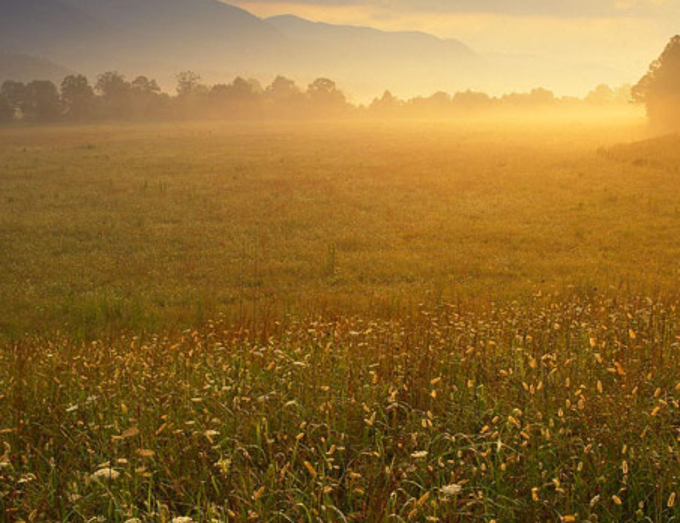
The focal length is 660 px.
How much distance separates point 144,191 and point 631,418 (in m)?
37.3

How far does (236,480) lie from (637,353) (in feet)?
15.3

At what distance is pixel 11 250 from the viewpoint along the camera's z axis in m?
24.5

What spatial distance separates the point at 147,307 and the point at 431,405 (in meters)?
11.6

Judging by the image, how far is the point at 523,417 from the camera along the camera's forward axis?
582 centimetres

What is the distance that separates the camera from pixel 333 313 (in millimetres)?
13913

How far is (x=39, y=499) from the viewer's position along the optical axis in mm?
5215

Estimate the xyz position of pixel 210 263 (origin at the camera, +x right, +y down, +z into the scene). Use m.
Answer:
(-4.22, 0.07, 21.70)

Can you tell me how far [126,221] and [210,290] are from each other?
13132mm

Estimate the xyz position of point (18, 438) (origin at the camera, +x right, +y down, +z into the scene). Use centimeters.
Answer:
(-327, 180, 686)

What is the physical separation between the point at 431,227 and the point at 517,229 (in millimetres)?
3311

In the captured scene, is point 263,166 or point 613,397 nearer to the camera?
point 613,397

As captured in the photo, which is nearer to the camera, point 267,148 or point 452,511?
point 452,511

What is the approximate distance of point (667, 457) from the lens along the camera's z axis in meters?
4.93

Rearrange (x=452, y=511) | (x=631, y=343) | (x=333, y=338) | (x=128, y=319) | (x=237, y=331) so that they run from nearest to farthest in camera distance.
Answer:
(x=452, y=511) < (x=631, y=343) < (x=333, y=338) < (x=237, y=331) < (x=128, y=319)

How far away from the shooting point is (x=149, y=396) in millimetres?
7254

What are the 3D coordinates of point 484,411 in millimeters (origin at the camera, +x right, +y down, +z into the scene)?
(1373, 1419, 6259)

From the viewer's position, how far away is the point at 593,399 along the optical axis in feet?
19.7

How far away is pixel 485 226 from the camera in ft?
85.1

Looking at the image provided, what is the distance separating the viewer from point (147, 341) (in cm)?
1192

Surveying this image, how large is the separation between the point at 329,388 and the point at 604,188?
99.8 feet

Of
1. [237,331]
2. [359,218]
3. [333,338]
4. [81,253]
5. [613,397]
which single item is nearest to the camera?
[613,397]

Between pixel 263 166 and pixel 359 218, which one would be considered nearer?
pixel 359 218
